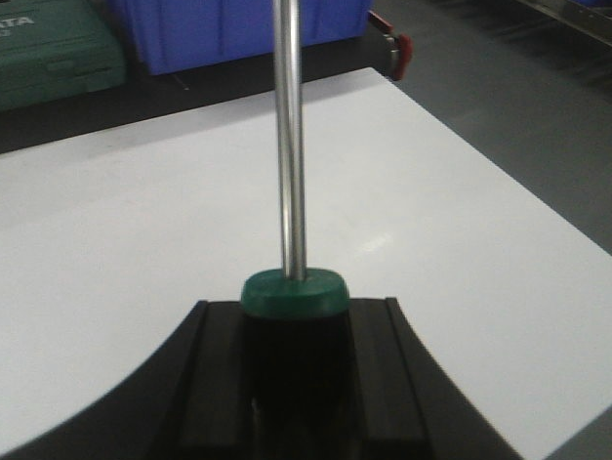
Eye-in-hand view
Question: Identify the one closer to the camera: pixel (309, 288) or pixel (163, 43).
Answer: Pixel (309, 288)

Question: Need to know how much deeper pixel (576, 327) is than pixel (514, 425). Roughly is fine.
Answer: 9 cm

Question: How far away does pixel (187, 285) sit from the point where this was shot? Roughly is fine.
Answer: 57 cm

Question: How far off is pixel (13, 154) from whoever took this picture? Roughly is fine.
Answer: 69 cm

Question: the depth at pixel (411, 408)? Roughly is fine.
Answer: 8 cm

